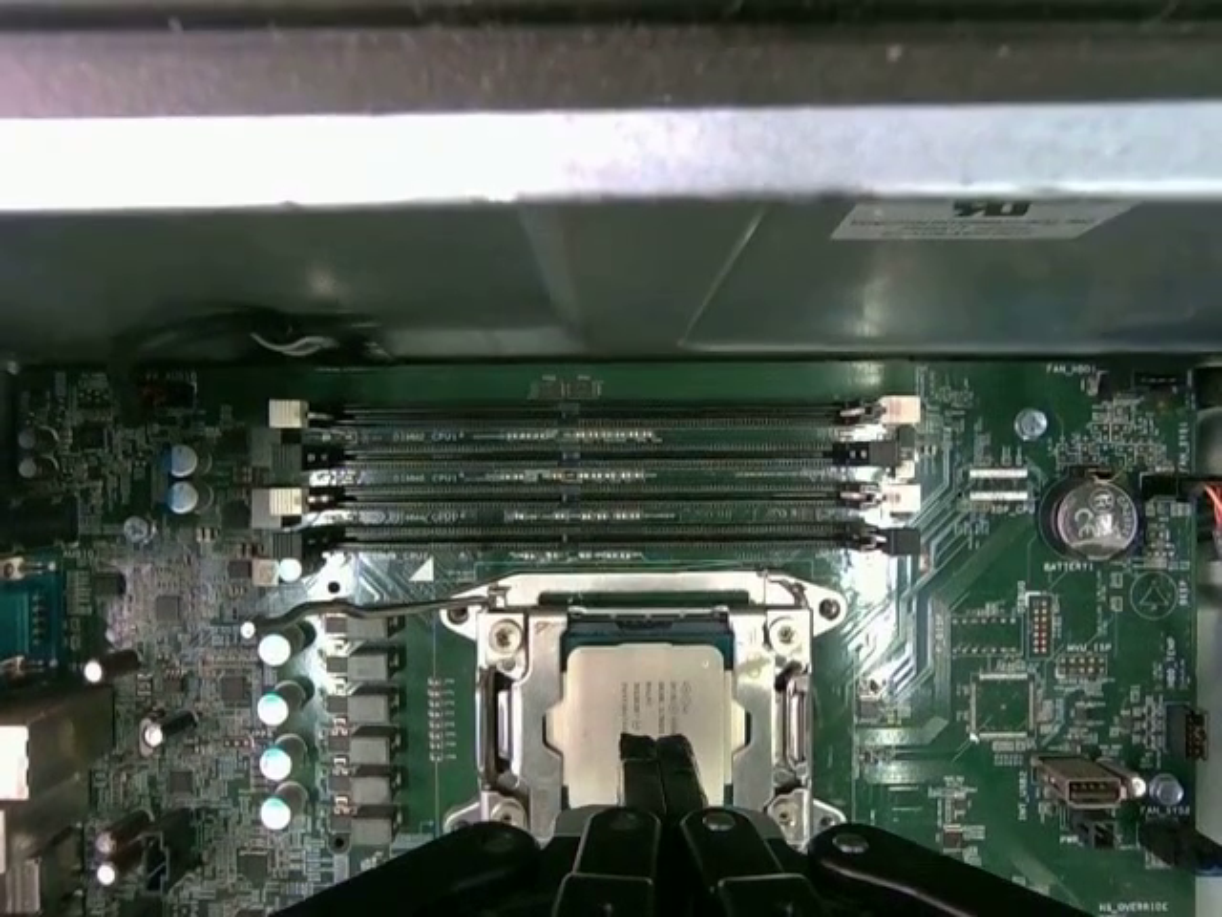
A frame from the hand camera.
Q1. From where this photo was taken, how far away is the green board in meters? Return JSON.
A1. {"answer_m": 0.193}

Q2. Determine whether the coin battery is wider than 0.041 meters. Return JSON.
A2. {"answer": false}

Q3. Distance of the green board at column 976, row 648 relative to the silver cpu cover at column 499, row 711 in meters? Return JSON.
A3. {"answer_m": 0.123}

